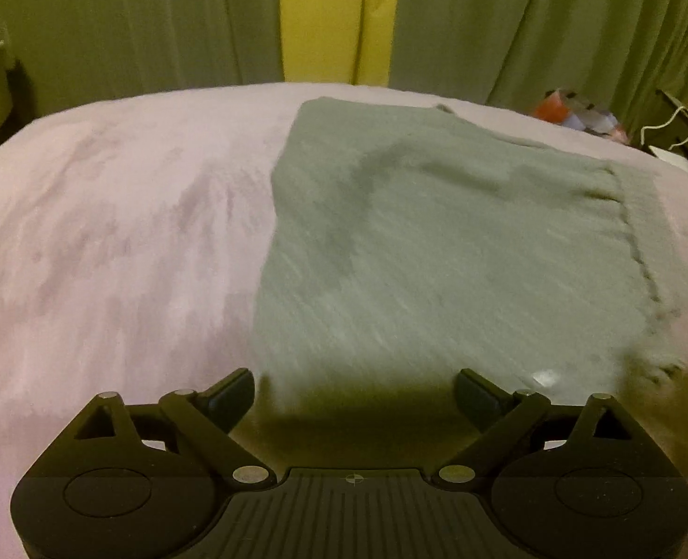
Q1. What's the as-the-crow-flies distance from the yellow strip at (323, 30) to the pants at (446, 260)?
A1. About 97.0 cm.

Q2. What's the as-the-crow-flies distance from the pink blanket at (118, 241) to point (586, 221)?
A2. About 37.5 cm.

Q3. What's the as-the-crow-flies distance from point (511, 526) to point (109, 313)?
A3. About 26.9 cm.

